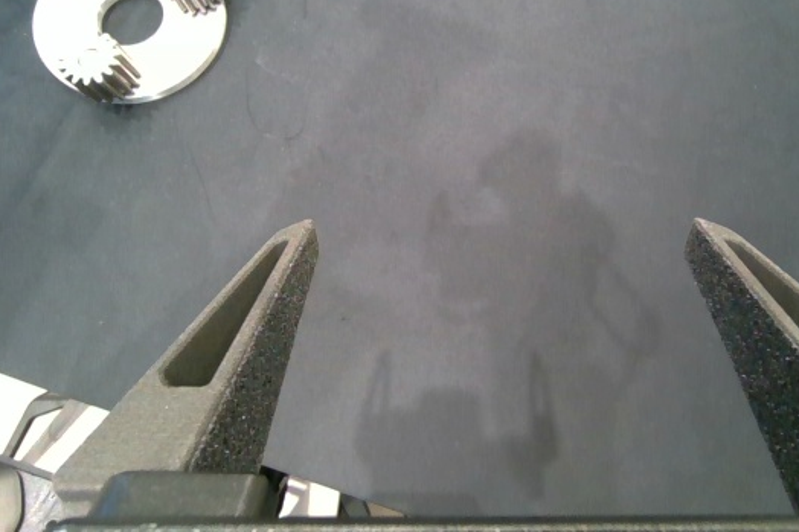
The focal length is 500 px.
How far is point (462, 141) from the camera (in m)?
0.372
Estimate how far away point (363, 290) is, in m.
0.345
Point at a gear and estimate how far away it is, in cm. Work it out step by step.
Pixel: (99, 69)
Edge pixels: (78, 88), (127, 56)
Size in pixels = √((127 − 78)² + (88 − 56)²) = 59 px
Real size ≈ 4.1 cm
Depth = focal length × real size / size in pixels = 500 × 4.1 / 59 = 34.7 cm
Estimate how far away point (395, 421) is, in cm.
32.7
